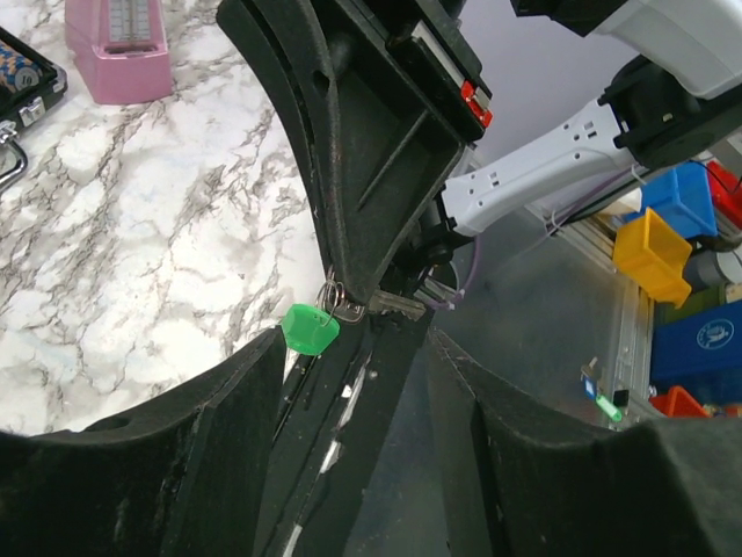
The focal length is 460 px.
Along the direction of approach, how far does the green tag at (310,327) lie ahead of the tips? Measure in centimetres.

Still 1.9 cm.

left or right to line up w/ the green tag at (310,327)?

The green tag at (310,327)? left.

